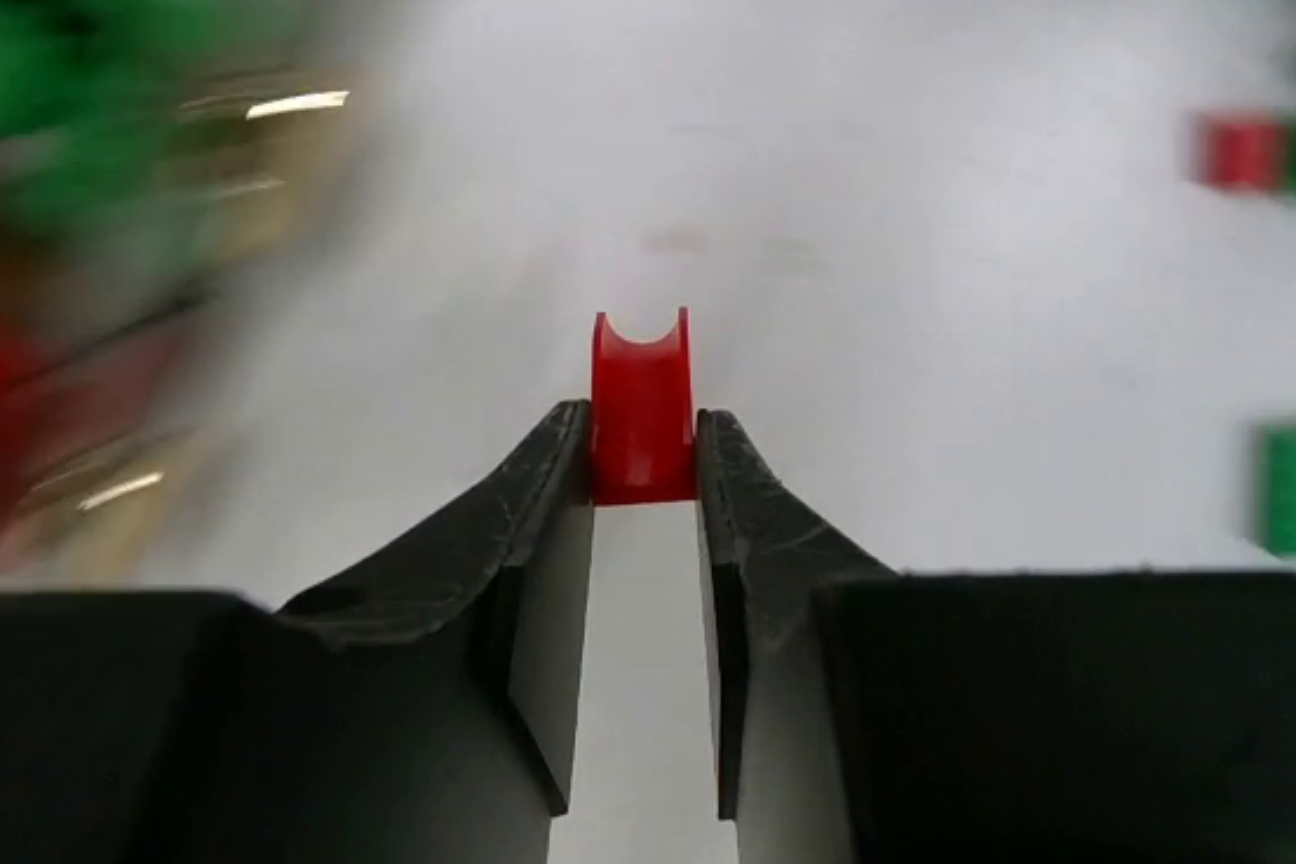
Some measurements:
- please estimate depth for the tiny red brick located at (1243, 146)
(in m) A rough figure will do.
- approximately 0.20 meters
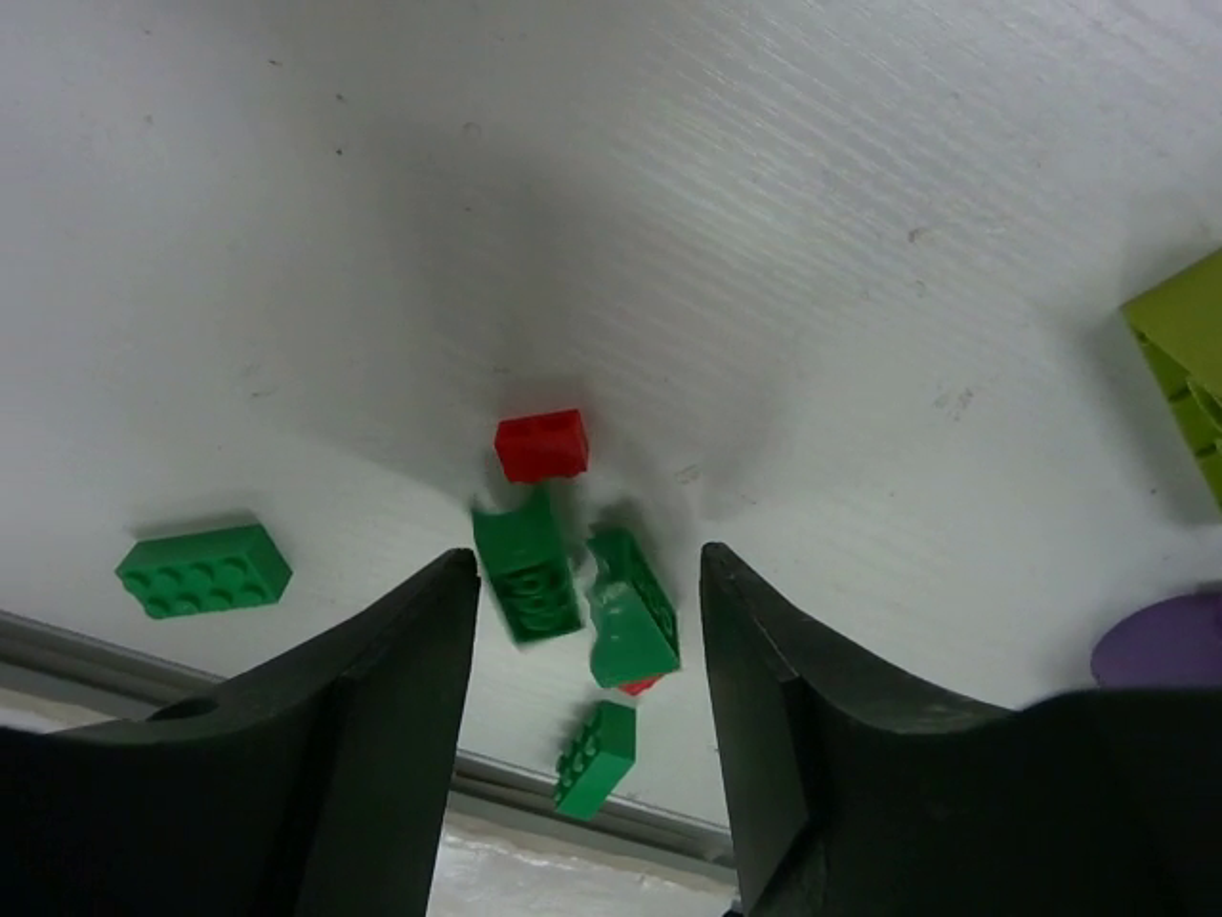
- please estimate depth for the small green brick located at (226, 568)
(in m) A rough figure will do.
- approximately 0.16 meters
